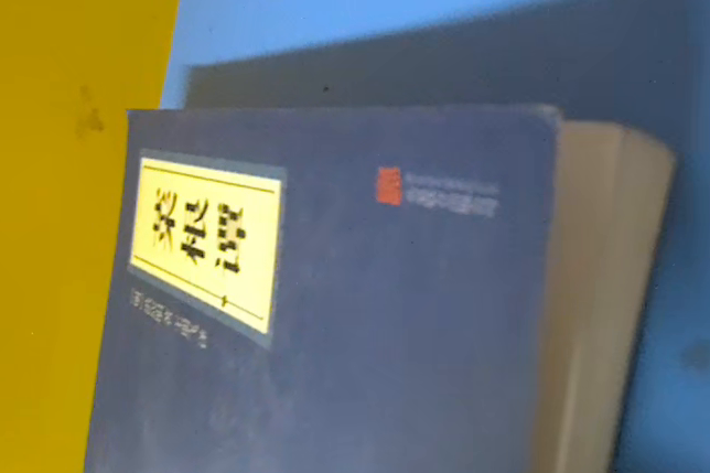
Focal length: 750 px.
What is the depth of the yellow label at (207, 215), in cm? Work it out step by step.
Physical size ≈ 3.1 cm
Edge pixels: (197, 298), (213, 168)
Size in the image = √((213 − 197)² + (298 − 168)²) = 131 px
Depth = focal length × physical size ÷ size in the image = 750 × 3.1 ÷ 131 = 17.7 cm
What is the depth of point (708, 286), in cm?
10.0
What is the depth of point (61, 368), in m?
0.255
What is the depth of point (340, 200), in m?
0.144
